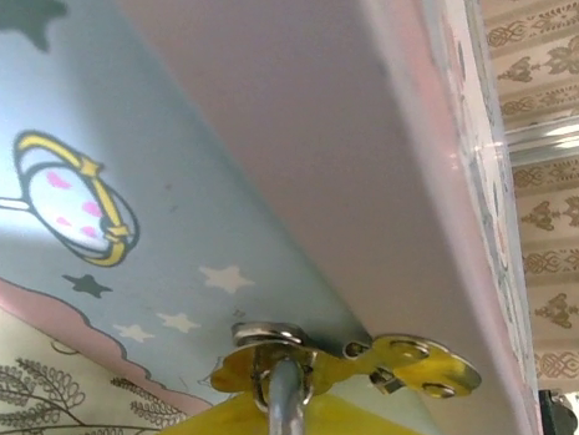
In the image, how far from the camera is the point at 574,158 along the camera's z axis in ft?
2.385

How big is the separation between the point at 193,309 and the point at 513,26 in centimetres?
63.1

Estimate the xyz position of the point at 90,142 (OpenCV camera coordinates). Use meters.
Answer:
(-0.019, -0.007, 0.046)

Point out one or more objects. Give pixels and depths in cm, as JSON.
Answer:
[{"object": "brass hasp", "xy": [349, 362], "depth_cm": 7.1}]

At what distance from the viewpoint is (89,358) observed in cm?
9.3

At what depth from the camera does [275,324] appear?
0.226 ft

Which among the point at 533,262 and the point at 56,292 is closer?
the point at 56,292

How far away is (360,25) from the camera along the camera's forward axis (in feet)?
0.109

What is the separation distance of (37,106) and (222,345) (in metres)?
0.049

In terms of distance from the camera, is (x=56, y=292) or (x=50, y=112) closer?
(x=50, y=112)

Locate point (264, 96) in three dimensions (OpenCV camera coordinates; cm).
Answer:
(-0.2, -0.9, 3.8)

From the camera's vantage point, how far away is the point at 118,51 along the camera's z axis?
0.127 ft

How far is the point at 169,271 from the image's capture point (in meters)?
0.062

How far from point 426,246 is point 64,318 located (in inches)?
2.50

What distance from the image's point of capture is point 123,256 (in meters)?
0.060

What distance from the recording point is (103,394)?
0.095m

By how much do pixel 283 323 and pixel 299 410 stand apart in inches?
0.48

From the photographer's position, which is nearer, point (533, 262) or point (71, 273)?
point (71, 273)
